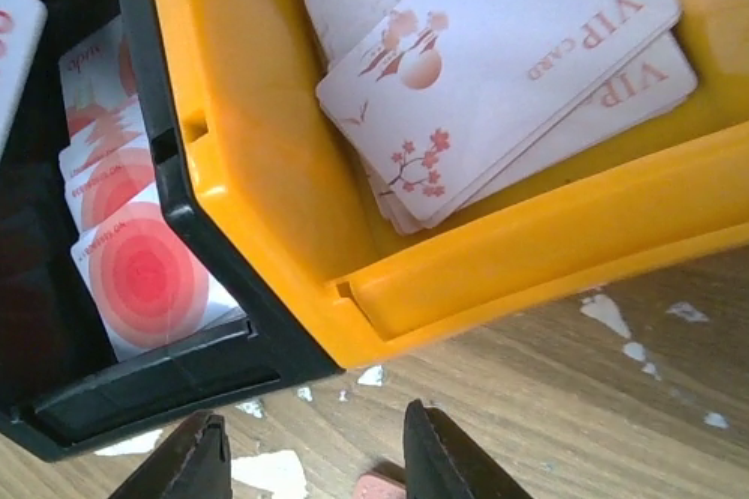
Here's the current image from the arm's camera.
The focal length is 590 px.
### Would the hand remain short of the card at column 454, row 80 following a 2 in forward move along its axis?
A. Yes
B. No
A. Yes

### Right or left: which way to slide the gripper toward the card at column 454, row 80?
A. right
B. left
A. right

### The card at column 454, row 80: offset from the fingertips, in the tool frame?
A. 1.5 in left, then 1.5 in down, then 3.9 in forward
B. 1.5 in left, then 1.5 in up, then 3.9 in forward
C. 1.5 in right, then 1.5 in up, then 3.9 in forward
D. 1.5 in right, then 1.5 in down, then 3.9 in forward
C. 1.5 in right, then 1.5 in up, then 3.9 in forward

